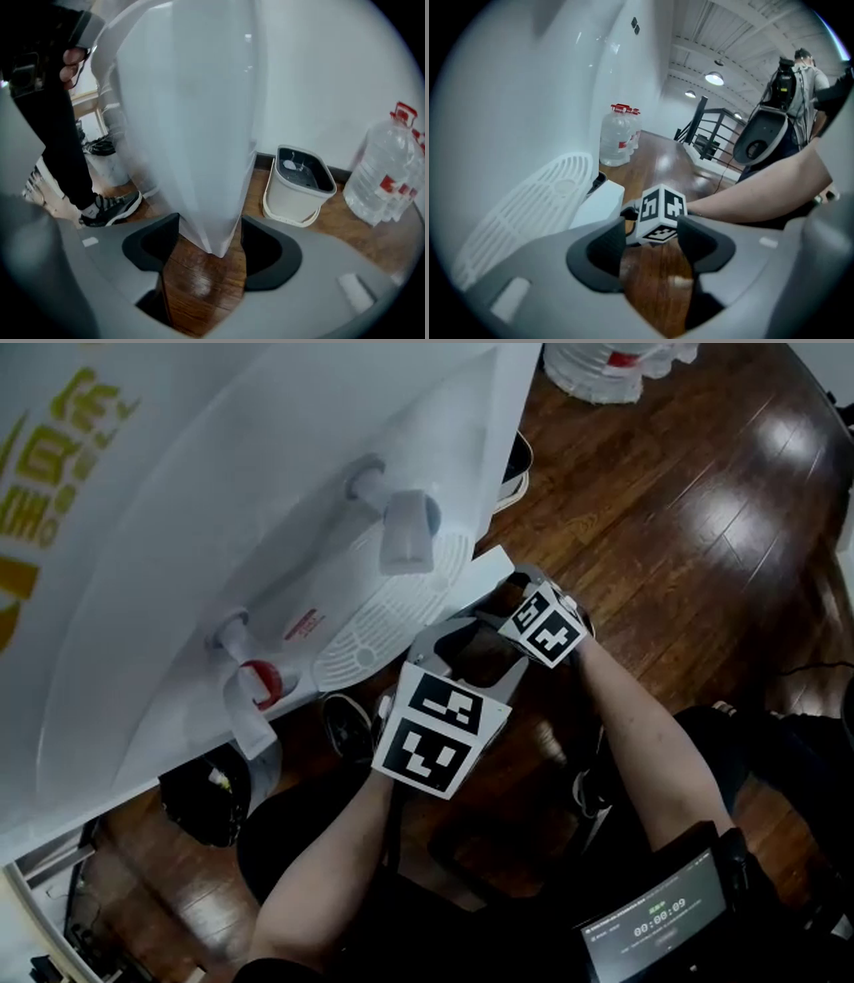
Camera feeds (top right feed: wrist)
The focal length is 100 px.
Prompt: Camera distance of the surface at (644, 141) in cm?
Response: approx. 158.2 cm

Prompt: Work out how far the surface at (644, 141) is from the surface at (635, 171). Use cm.
Response: approx. 85.4 cm

Prompt: which one is more distant the surface at (567, 190) or the surface at (676, 171)
Response: the surface at (676, 171)

Prompt: How far away does the surface at (694, 151) sit from the point where this was shot in cm?
Response: approx. 157.2 cm

Prompt: Can you see whether the surface at (712, 176) or the surface at (561, 146) is farther from the camera?
Response: the surface at (712, 176)

Prompt: In three-dimensional space, how far apart are the surface at (694, 151) and the surface at (712, 176) in cm?
Response: approx. 53.0 cm

Prompt: What is the distance between the surface at (567, 190) and the surface at (561, 146), measured point to point in cm?
Response: approx. 6.2 cm

Prompt: What is the distance between the camera and the surface at (635, 171) in cm?
Response: approx. 85.8 cm

